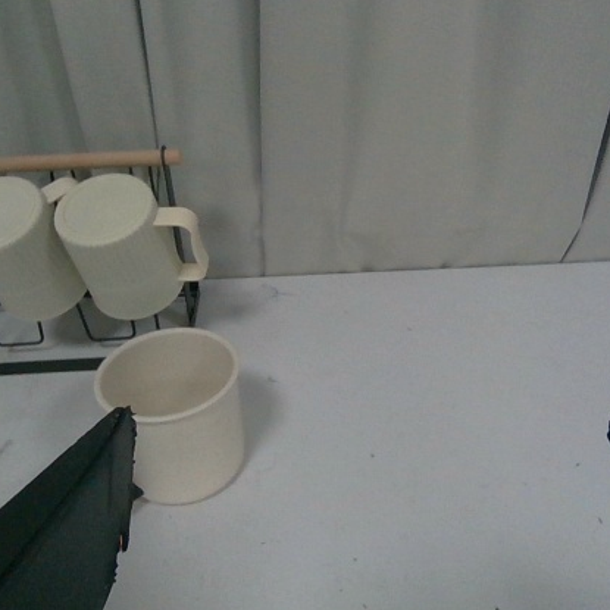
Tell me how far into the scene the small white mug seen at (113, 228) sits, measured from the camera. 418 millimeters.
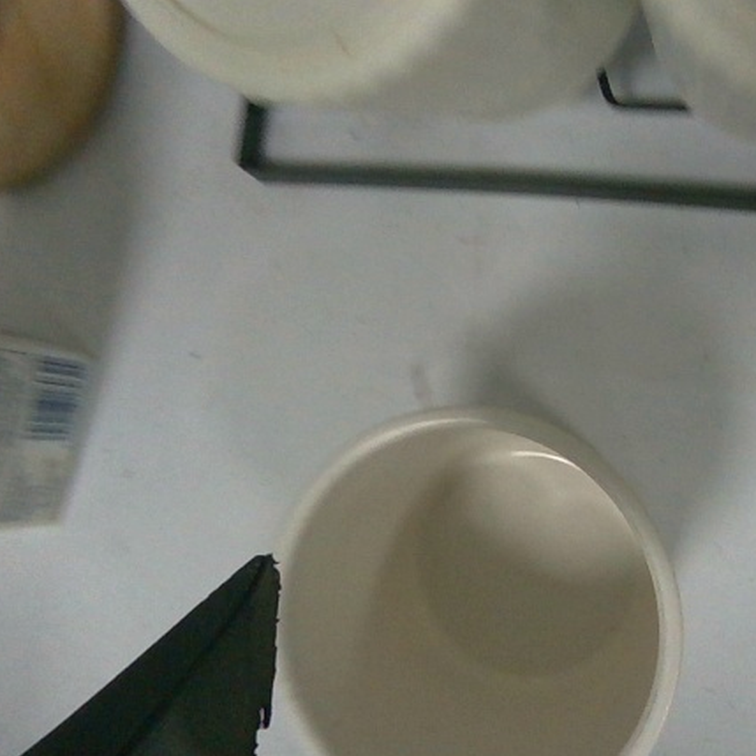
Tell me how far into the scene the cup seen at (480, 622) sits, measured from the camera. 231 millimeters.
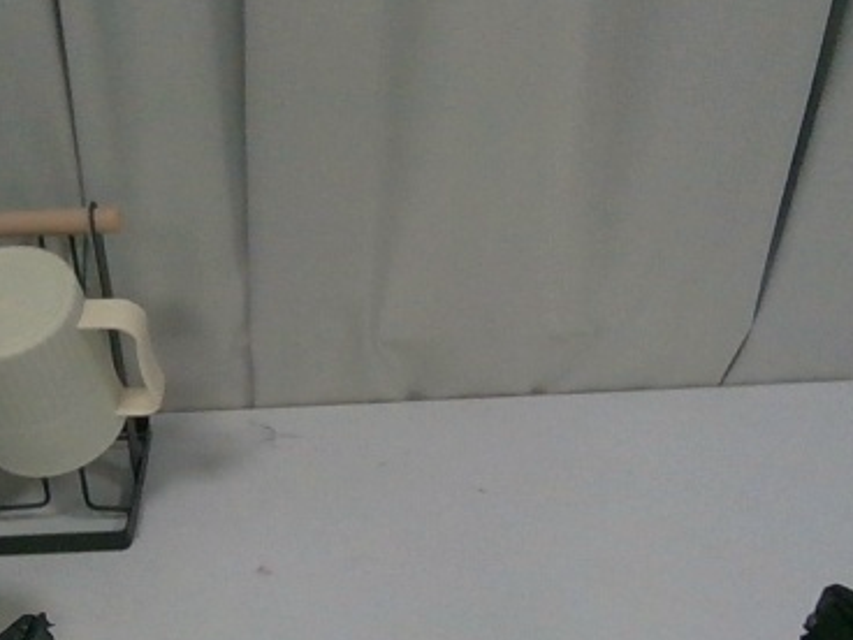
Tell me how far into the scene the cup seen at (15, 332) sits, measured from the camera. 417 millimeters.
